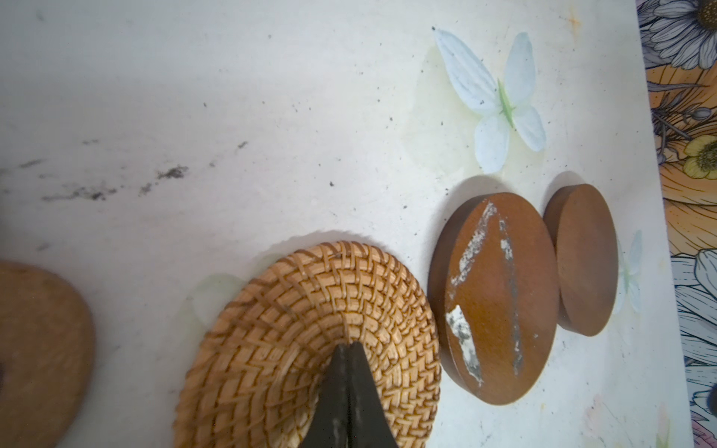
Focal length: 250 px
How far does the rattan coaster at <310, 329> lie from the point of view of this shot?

9.3 cm or so.

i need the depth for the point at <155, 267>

7.6 cm.

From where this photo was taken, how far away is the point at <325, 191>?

Looks like 10.4 cm.

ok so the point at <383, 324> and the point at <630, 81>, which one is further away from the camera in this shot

The point at <630, 81>, by depth.

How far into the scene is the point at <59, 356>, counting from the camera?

Its depth is about 6.1 cm.

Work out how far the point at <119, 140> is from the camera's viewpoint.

The point at <119, 140> sits about 7.4 cm away.

